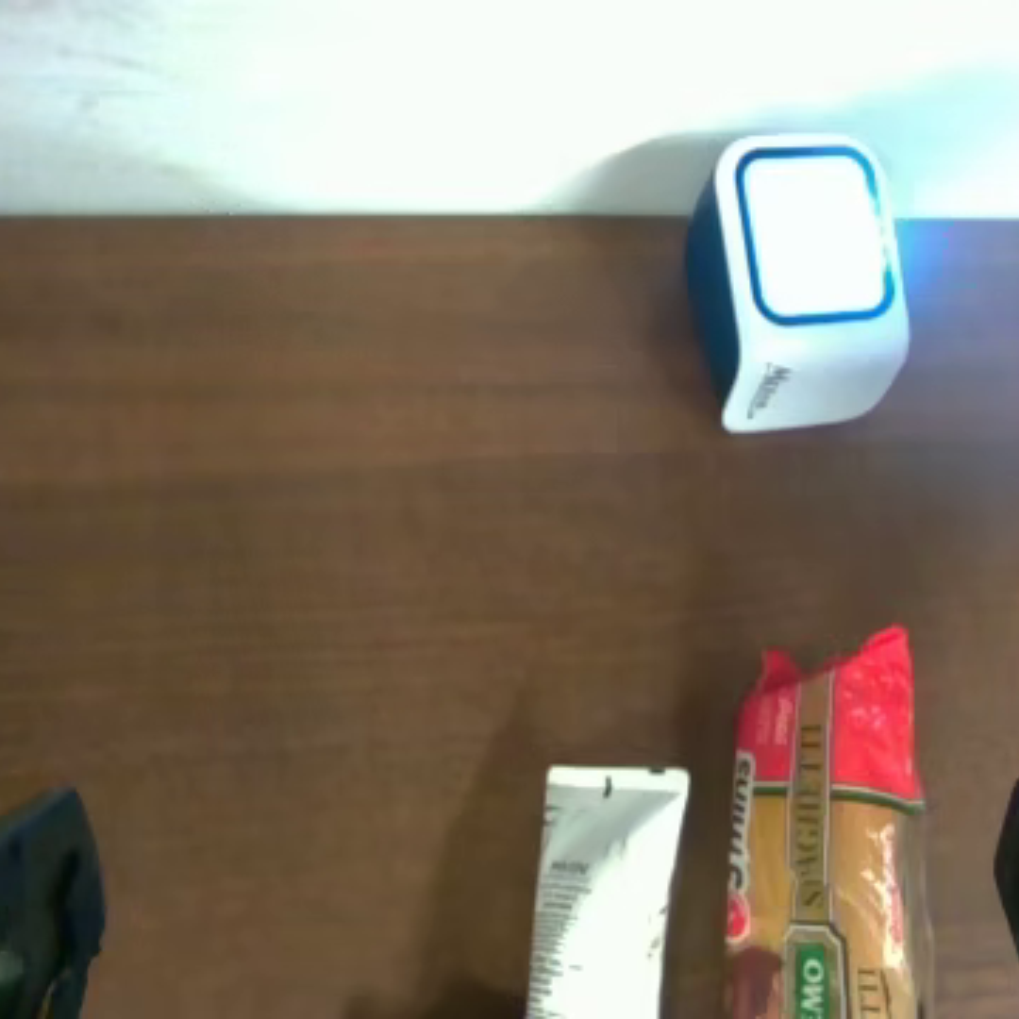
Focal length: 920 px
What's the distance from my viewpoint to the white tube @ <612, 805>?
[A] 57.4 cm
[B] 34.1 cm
B
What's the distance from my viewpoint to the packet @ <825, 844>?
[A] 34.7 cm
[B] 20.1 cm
A
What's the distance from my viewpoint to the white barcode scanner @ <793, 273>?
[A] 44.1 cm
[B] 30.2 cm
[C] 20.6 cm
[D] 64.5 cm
A
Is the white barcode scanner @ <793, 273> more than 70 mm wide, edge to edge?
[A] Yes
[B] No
A
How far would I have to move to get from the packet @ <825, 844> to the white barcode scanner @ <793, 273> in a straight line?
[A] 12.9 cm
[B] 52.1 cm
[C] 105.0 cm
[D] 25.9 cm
D
